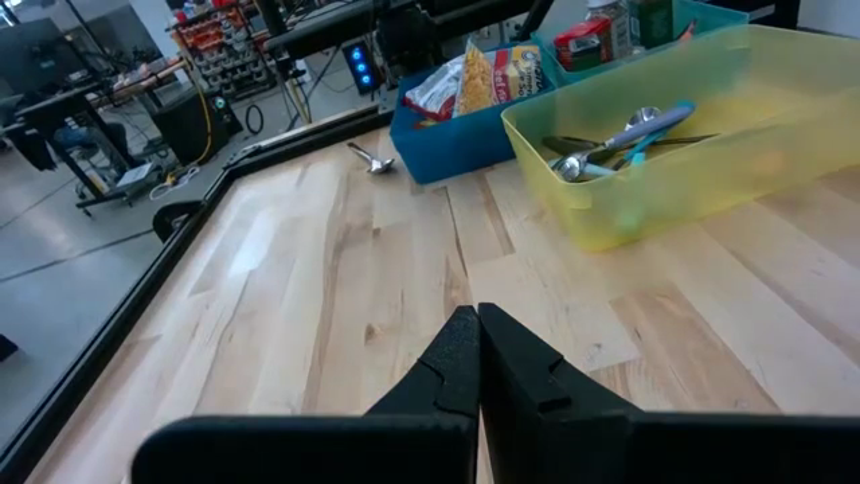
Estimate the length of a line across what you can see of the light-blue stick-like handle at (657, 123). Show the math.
Real span ≈ 9.2 cm
Edge pixels: (608, 148), (694, 105)
Span in the image = sqrt((694 - 608)^2 + (148 - 105)^2) = 96 px
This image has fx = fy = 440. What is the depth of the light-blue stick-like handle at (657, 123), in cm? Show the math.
Depth = focal length * real span / span in the image = 440 * 9.2 / 96 = 42.2 cm
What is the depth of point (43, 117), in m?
3.520
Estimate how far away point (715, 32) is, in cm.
43.0
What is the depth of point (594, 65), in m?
0.493
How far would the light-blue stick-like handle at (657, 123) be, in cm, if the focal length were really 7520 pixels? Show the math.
Depth = focal length * real span / span in the image = 7520 * 9.2 / 96 = 720.7 cm
